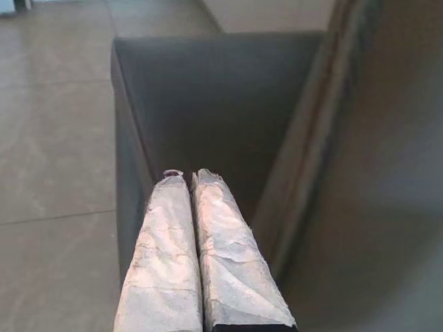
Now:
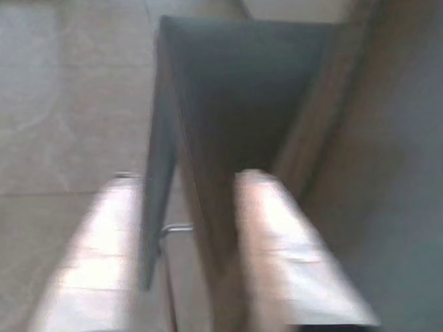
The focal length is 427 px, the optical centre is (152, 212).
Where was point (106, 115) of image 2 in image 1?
[78, 133]
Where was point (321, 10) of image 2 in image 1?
[284, 12]
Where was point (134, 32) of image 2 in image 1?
[101, 46]
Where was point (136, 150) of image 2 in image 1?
[111, 167]
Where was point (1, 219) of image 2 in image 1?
out of view
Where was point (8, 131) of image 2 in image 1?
out of view
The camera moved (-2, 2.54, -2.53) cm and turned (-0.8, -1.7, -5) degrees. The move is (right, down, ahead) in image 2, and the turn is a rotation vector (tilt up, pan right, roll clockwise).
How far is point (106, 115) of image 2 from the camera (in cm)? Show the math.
In image 1: (78, 133)
Lens distortion: small
Corrected for the turn = (78, 133) rotated by (0.8, 1.7, 5) degrees = (98, 122)
Shift in x = 98 - 106 = -8 px, too small to triangulate
Estimated depth ~ 126.0 cm
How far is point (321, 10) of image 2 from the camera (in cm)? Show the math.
In image 1: (284, 12)
Lens distortion: small
Corrected for the turn = (284, 12) rotated by (0.8, 1.7, 5) degrees = (316, 16)
Shift in y = 16 - 10 = 6 px, too small to triangulate
Estimated depth ~ 106.3 cm
